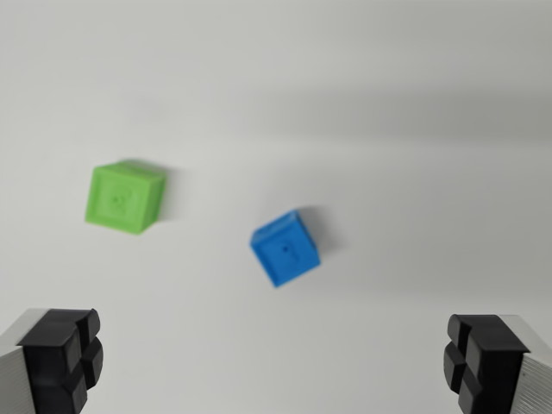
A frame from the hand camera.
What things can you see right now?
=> I can see a green cube, a blue cube and the two black fingers of a gripper on a pale surface.
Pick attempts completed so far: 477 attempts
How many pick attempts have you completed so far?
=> I have completed 477 pick attempts so far.
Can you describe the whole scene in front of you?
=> I see a plain, pale surface with a green cube and a blue cube resting apart from each other. The black tips of my gripper show at the lower left and lower right corners. Soft shadows fall across the surface.
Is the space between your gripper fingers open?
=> Yes, my gripper fingers are apart with nothing held between them.
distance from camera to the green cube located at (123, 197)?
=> 42.5 cm
